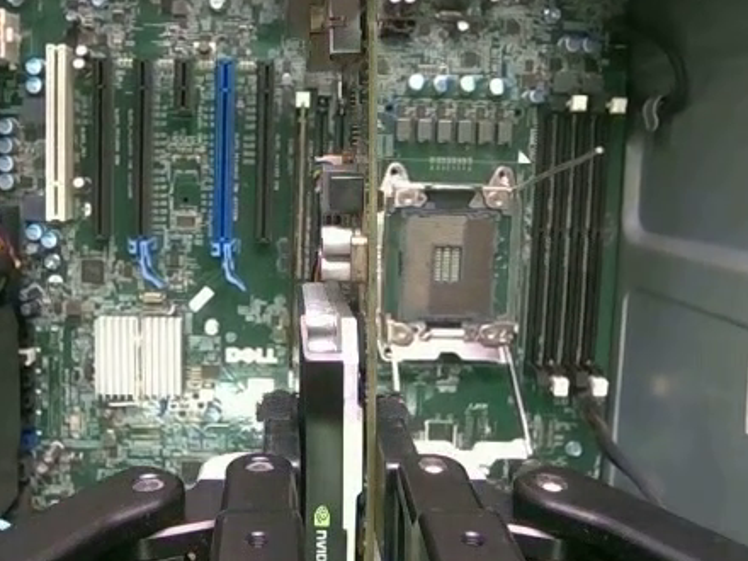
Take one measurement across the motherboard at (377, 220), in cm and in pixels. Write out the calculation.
Actual size ~ 30.7 cm
Endpoints: (20, 239), (616, 208)
Apparent size = sqrt((616 - 20)**2 + (239 - 208)**2) = 597 px
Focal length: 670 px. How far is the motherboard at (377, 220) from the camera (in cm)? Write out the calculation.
Depth = focal length * actual size / apparent size = 670 * 30.7 / 597 = 34.5 cm
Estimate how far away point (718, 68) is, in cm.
27.8
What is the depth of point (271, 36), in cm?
33.8
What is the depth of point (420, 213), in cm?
34.4
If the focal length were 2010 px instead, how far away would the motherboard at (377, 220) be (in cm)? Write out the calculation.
Depth = focal length * actual size / apparent size = 2010 * 30.7 / 597 = 103.4 cm
